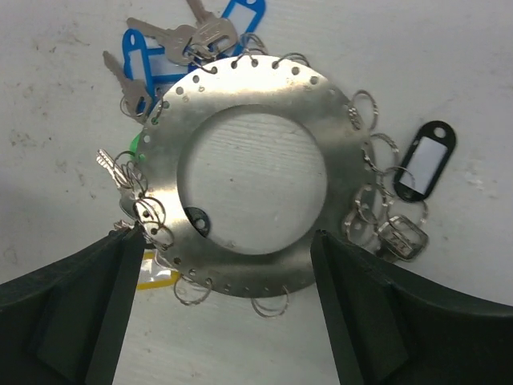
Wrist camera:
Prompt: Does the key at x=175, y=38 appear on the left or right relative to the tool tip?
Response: left

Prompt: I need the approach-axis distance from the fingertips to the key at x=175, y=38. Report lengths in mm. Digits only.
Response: 129

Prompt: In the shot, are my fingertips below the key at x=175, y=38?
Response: yes

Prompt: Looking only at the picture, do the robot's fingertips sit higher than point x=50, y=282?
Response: yes

